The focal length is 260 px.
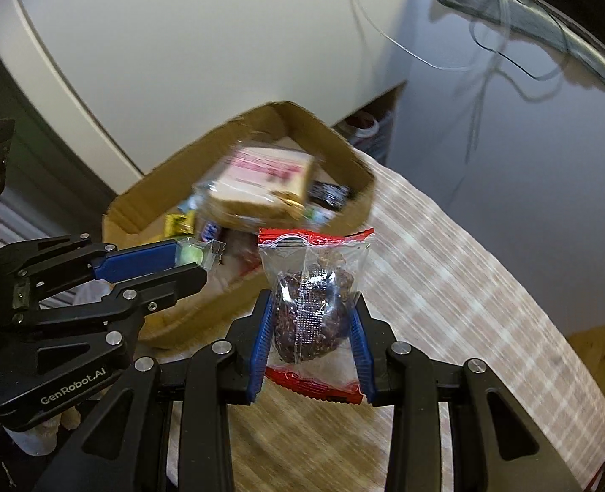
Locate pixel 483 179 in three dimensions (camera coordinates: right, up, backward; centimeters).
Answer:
(48.4, 17.0, -55.5)

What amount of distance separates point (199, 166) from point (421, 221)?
0.26 m

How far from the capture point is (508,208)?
1.743ft

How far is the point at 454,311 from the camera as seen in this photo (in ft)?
0.69

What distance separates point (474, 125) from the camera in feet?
1.55

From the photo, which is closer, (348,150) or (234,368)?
(234,368)

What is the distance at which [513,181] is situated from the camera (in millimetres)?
470

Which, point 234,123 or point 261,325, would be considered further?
point 234,123

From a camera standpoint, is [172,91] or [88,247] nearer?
[88,247]

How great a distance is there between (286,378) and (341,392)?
2.7cm

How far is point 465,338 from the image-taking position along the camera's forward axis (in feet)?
0.65

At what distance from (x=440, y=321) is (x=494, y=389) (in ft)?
0.58

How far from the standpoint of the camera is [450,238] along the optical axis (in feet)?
0.78

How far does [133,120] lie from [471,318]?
41.8 centimetres

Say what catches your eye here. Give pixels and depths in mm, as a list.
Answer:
- checked tablecloth [453,286]: 219 mm

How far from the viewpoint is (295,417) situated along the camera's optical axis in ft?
0.64

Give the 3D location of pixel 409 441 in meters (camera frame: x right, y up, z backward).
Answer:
(0.023, -0.044, -0.042)

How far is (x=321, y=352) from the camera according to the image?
100 mm
